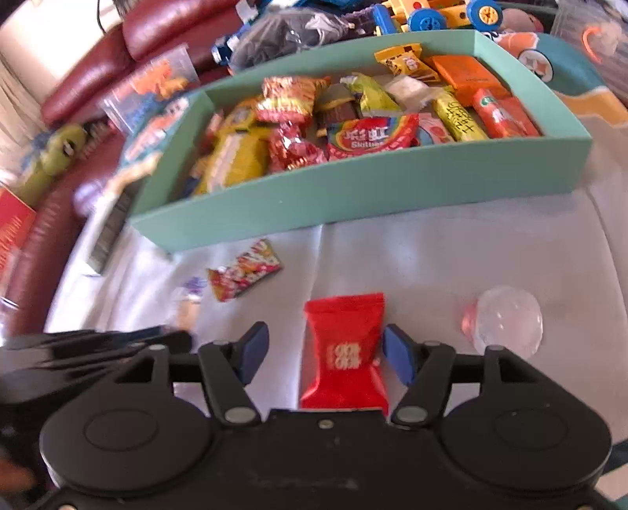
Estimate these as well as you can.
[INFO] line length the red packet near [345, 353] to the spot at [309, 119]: 8.4 inches
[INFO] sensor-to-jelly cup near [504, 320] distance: 5.9 inches
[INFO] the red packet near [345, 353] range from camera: 6.0 inches
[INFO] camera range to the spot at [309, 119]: 10.1 inches
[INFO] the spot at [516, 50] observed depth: 10.3 inches
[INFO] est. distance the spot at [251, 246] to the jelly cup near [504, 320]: 7.6 inches
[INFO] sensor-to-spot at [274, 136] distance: 10.4 inches
